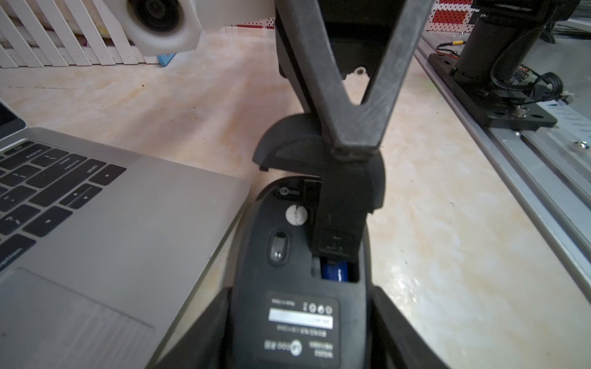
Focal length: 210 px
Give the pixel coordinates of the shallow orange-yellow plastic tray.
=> Shallow orange-yellow plastic tray not found
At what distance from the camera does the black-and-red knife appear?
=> Can't see any black-and-red knife
Find the black mouse and give the pixel.
=> x=253, y=287
Could you figure out which of the spot at x=484, y=327 and the spot at x=304, y=15 is farther away?
=> The spot at x=484, y=327
What depth does the camera see the blue battery at?
=> 8.1 centimetres
Find the difference in distance from the camera, the spot at x=60, y=121 versus the spot at x=449, y=190.
=> 5.0 centimetres
